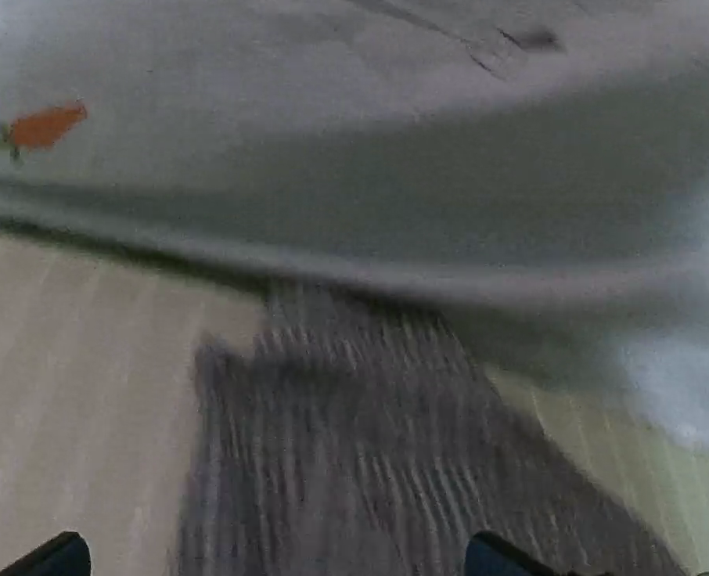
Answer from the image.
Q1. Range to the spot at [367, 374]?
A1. 36.9 cm

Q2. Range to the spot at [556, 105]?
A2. 32.9 cm

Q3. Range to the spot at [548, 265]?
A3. 40.8 cm

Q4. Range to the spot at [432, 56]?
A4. 31.9 cm

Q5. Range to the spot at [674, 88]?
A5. 31.7 cm

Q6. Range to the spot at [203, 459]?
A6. 27.8 cm

